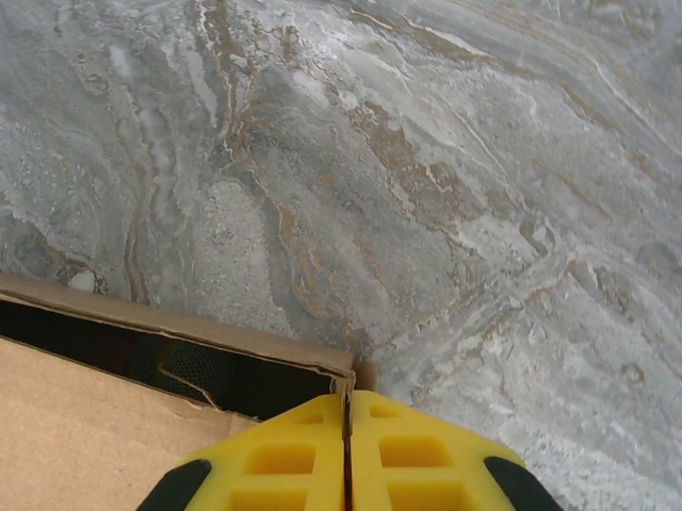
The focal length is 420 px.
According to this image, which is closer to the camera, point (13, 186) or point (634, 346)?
point (634, 346)

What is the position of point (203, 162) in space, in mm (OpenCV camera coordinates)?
(-104, -70, 309)

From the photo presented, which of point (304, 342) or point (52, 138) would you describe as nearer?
point (304, 342)

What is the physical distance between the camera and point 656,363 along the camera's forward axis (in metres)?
0.26

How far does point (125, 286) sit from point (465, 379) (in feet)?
0.80

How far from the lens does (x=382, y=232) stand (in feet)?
0.95

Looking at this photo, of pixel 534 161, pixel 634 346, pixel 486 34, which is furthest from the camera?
pixel 486 34

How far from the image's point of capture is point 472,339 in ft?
0.90

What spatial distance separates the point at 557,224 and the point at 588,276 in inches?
1.57

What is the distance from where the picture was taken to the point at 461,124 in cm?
30.2

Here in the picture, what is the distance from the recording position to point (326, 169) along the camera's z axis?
0.30 metres

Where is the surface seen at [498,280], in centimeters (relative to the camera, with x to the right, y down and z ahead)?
(10.5, 1.6, 27.9)

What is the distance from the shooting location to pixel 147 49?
0.33m

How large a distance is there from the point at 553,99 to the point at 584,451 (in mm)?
241

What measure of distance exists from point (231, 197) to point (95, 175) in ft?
0.36

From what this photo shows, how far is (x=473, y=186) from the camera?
0.29m

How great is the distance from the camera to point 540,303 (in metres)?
0.27
